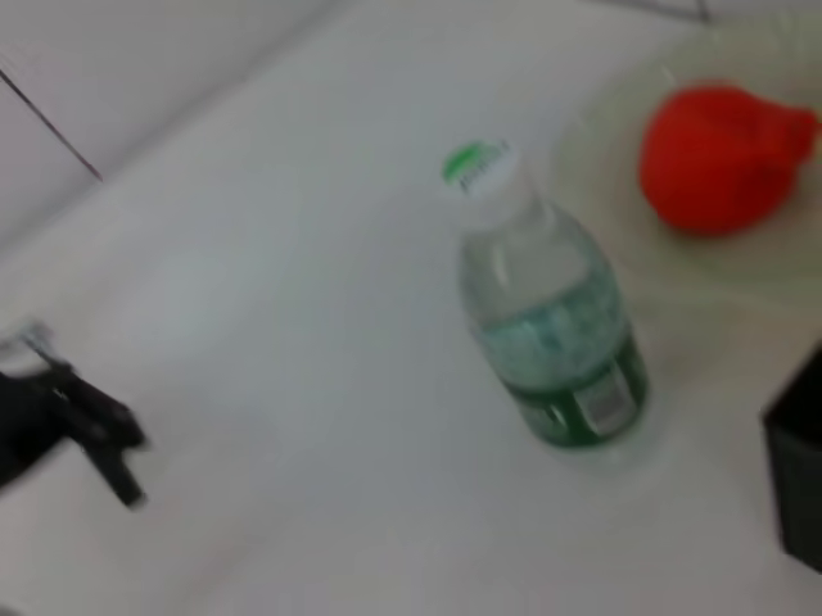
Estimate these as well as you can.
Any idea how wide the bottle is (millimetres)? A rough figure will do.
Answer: About 56 millimetres
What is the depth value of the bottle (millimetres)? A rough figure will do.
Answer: About 283 millimetres
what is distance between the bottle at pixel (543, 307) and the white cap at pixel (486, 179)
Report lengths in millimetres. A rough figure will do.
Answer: About 58 millimetres
